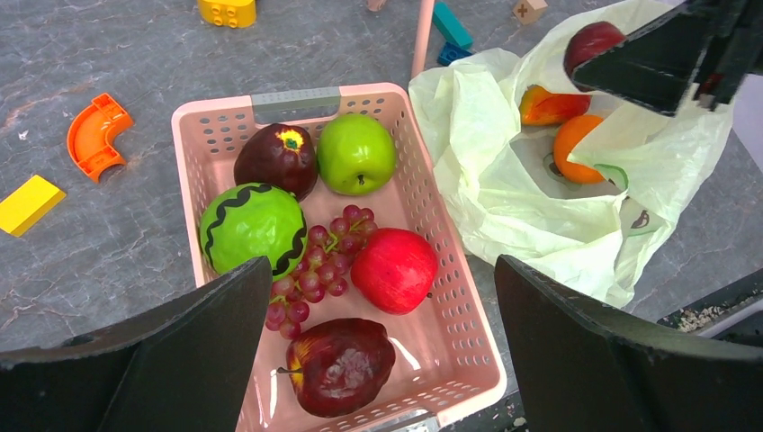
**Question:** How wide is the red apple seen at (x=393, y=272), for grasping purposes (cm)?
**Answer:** Roughly 6.6 centimetres.

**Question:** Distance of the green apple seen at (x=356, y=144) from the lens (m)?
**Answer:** Roughly 0.351 metres.

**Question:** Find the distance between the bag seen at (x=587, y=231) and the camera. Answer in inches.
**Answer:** Roughly 11.4 inches.

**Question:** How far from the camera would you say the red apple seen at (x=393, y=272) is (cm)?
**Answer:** Roughly 32.3 centimetres.

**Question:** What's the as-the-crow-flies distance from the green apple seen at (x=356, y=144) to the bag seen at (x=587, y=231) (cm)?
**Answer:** Roughly 20.2 centimetres.

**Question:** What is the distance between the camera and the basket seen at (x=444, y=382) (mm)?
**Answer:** Roughly 360 millimetres.

